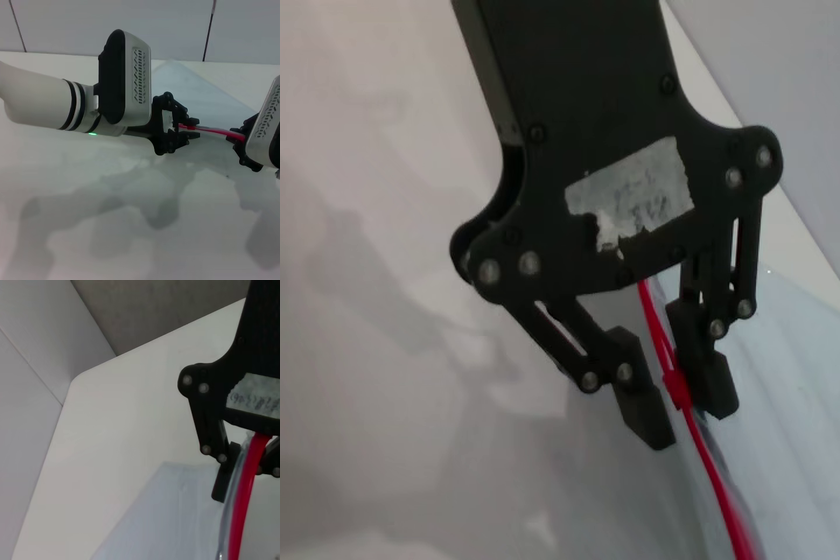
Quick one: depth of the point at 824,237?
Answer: 47.0 centimetres
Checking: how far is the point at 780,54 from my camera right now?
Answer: 47.6 centimetres
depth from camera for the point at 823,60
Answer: 44.8 centimetres
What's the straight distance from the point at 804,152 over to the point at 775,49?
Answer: 7.4 centimetres
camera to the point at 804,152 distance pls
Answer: 47.3 centimetres
